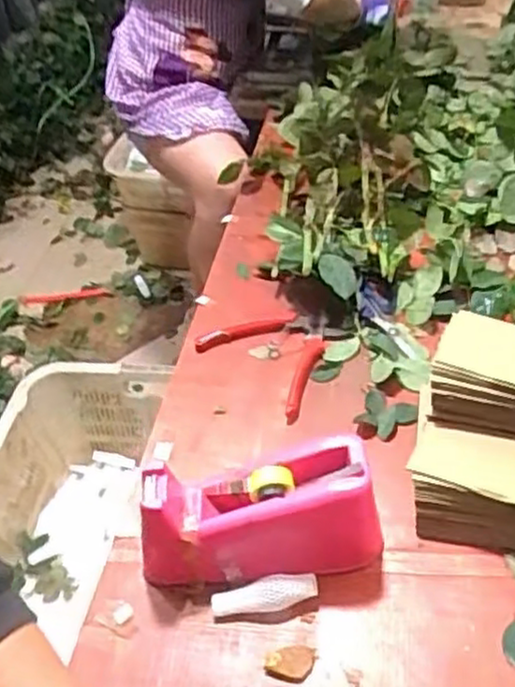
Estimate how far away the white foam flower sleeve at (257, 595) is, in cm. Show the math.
Opposite edges: (210, 606), (317, 584)
True size ≈ 9.2 cm
Apparent size = √((317 - 210)² + (606 - 584)²) = 109 px
Focal length ≈ 720 px
Distance from the camera = focal length · true size / apparent size = 720 · 9.2 / 109 = 60.8 cm
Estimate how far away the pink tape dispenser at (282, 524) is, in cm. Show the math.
Opposite edges: (141, 535), (376, 501)
True size ≈ 20.2 cm
Apparent size = √((376 - 141)² + (535 - 501)²) = 237 px
Distance from the camera = focal length · true size / apparent size = 720 · 20.2 / 237 = 61.4 cm
